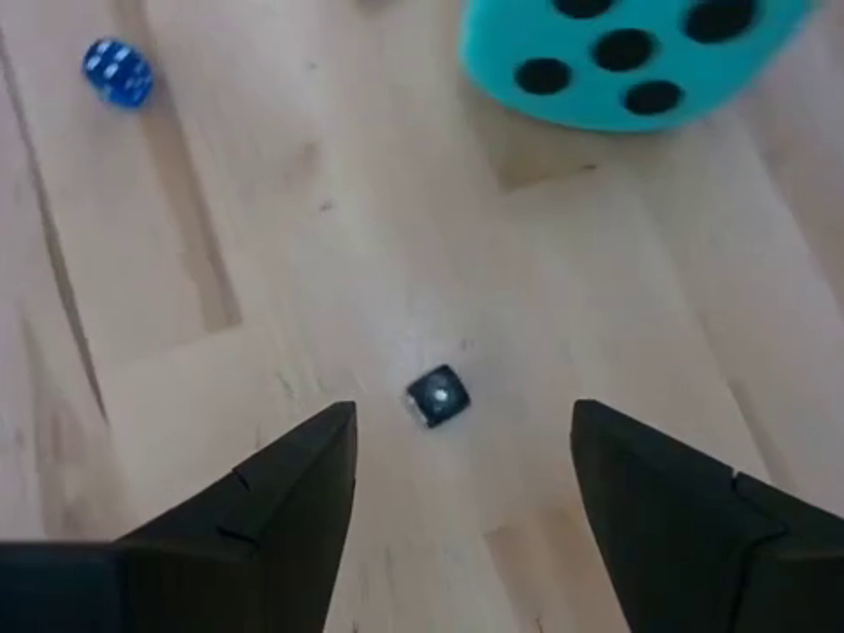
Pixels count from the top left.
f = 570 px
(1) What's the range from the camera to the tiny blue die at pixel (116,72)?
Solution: Depth: 17.0 centimetres.
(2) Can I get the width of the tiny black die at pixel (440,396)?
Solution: 1.5 centimetres
